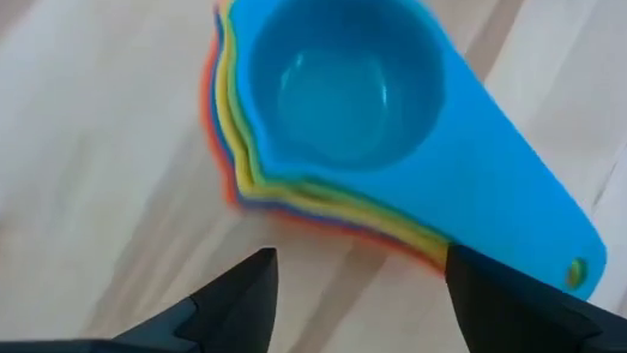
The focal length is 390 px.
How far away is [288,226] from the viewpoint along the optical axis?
0.172 meters

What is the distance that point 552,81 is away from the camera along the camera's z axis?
189mm

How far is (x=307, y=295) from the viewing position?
0.557ft

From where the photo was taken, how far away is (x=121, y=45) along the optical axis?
0.582 feet

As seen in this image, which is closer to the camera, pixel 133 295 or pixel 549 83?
pixel 133 295

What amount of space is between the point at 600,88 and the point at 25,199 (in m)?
0.273

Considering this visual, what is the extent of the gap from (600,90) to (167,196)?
0.215 meters

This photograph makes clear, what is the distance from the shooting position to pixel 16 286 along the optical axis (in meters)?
0.164

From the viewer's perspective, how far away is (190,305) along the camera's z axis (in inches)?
2.77

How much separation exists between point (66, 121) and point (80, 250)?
56 mm

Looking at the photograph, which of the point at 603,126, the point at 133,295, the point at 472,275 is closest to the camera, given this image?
the point at 472,275

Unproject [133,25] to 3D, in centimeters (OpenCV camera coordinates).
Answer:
(-8.0, -6.7, 17.9)

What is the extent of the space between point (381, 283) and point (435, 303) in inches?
1.05

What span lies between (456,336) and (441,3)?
0.519 feet

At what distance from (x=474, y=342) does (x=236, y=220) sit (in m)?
0.112

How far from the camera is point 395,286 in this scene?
0.566ft

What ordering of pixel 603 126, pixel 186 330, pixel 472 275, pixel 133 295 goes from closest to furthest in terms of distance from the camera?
pixel 186 330 < pixel 472 275 < pixel 133 295 < pixel 603 126

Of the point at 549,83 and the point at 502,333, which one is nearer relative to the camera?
the point at 502,333

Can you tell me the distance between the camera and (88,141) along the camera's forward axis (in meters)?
0.172

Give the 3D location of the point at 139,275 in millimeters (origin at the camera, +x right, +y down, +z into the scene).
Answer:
(-75, 43, 167)

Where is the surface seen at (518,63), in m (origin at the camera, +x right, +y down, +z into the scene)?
(0.101, -0.056, 0.189)

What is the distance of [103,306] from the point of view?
0.165 meters

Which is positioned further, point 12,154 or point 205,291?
point 12,154
